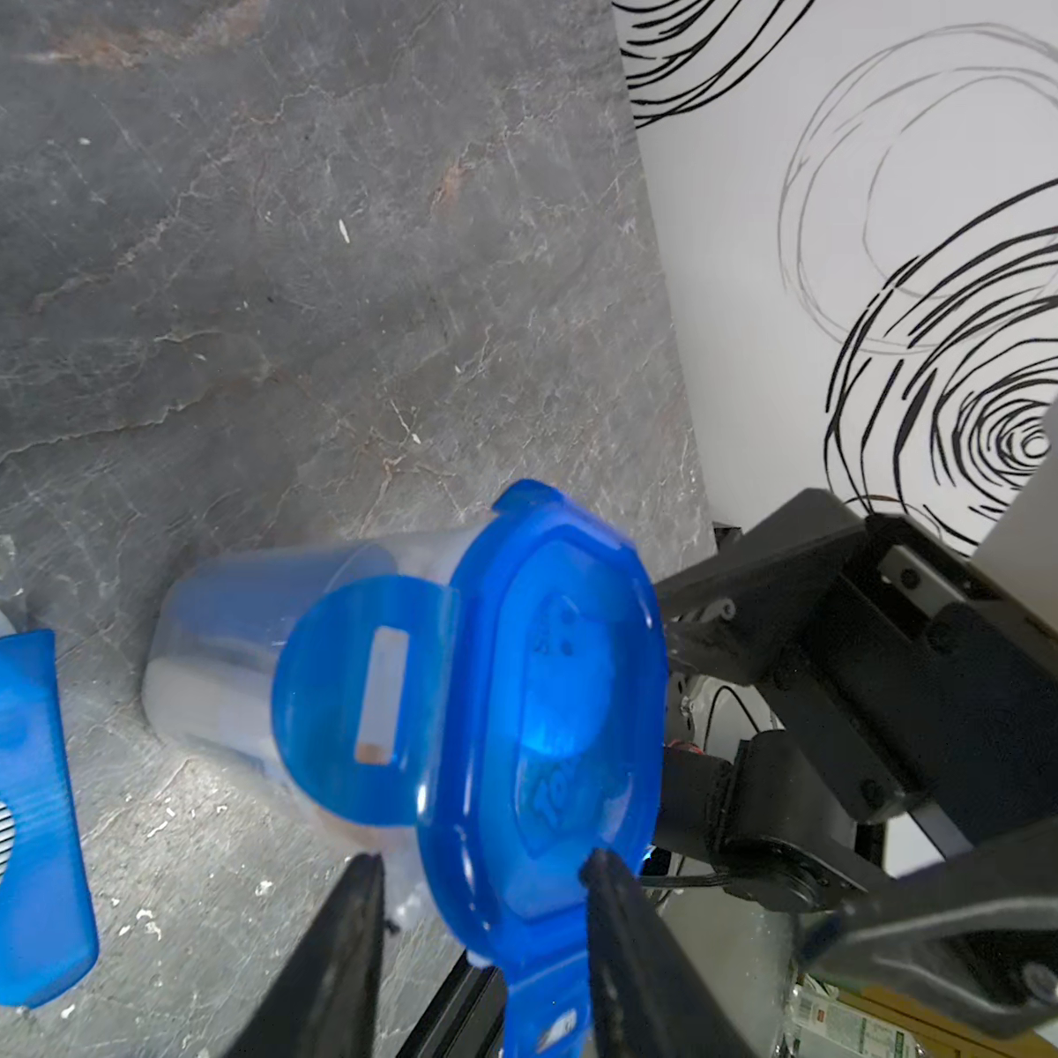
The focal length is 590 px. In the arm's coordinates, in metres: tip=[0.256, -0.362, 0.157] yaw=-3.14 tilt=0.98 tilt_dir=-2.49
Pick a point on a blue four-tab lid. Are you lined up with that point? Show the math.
Blue four-tab lid: at (519, 769)
Where the gripper would land if lowered vertically: (473, 866)
Error right in the picture ≈ 0.013 m
Error up in the picture ≈ 0.012 m
Picture right, in the arm's axes = (cos(yaw), sin(yaw)) = (cos(-3.14), sin(-3.14)) = (-1.000, -0.002)
Picture up, in the arm's axes = (-sin(yaw), cos(yaw)) = (0.002, -1.000)
Move = error right × picture right + error up × picture up = 0.013 × (-1.000, -0.002) + 0.012 × (0.002, -1.000) = (-0.013, -0.012) m
New position = tip + move = (0.256, -0.362) + (-0.013, -0.012) = (0.243, -0.374) m
Distance to move = √((-0.013)² + (-0.012)²) = 0.018 m
Lined up (within 0.02 m)? 0.018 < 0.02, so yes
